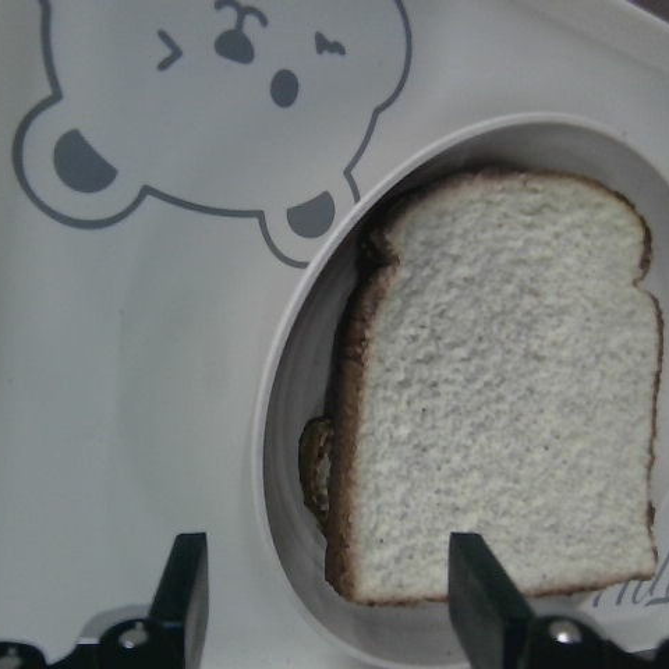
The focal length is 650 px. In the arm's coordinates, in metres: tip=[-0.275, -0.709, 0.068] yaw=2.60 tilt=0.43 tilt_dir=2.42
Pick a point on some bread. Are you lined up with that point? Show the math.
Bread: pixel (509, 403)
Spot straight below the gripper: (240, 481)
Error right in the image ≈ 0.088 m
Error up in the image ≈ 0.021 m
Image right, in the arm's axes = (cos(yaw), sin(yaw)) = (cos(2.60), sin(2.60)) = (-0.857, 0.516)
Image up, in the arm's axes = (-sin(yaw), cos(yaw)) = (-0.516, -0.857)
Move = error right · image right + error up · image up = 0.088 · (-0.857, 0.516) + 0.021 · (-0.516, -0.857) = (-0.086, 0.027) m
Goal = tip + move = (-0.275, -0.709) + (-0.086, 0.027) = (-0.361, -0.682) m
Length of the move = √((-0.086)² + 0.027²) = 0.090 m
Lined up (within 0.02 m)? 0.090 ≥ 0.02, so no
